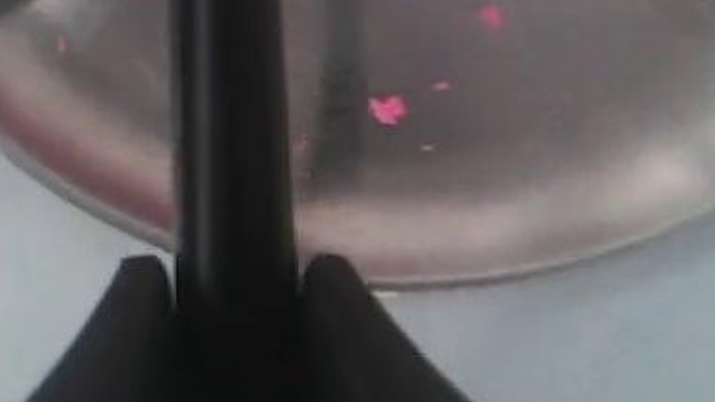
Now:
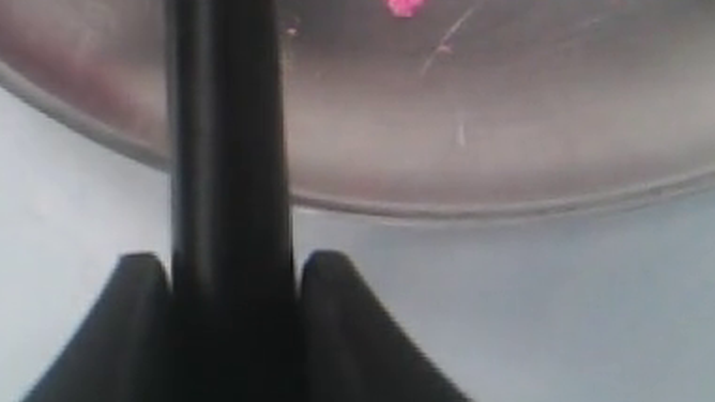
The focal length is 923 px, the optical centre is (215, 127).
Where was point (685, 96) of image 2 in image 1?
[632, 165]
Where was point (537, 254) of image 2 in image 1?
[535, 314]
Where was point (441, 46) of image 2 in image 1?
[424, 146]
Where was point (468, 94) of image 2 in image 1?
[450, 181]
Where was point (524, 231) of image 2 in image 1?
[520, 295]
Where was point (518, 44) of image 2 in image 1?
[487, 136]
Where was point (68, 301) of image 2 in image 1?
hidden
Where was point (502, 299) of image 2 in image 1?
[510, 357]
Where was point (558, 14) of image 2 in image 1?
[516, 109]
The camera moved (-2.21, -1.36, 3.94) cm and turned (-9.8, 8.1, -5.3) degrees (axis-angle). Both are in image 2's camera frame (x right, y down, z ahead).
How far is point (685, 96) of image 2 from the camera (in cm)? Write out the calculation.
Same point in image 1: (632, 165)
Lens distortion: small
With the camera's turn undone = (632, 165) rotated by (9.8, -8.1, 5.3) degrees = (487, 39)
Shift in x = 487 - 685 = -198 px
Pixels from centre = 487 - 215 = 272 px
Depth = (focal length * move right - pixels from centre * move ahead) / shift = (923 * (-2.21) - 272 * 3.94) / (-198) = (-2039.83 - 1071.68) / (-198) = -3111.51 / (-198) = 15.7 cm
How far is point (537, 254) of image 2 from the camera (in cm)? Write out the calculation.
Same point in image 1: (535, 314)
Lens distortion: small
With the camera's turn undone = (535, 314) rotated by (9.8, -8.1, 5.3) degrees = (379, 171)
Shift in x = 379 - 537 = -158 px
Pixels from centre = 379 - 215 = 164 px
Depth = (focal length * move right - pixels from centre * move ahead) / shift = (923 * (-2.21) - 164 * 3.94) / (-158) = (-2039.83 - 646.16) / (-158) = -2685.99 / (-158) = 17.0 cm
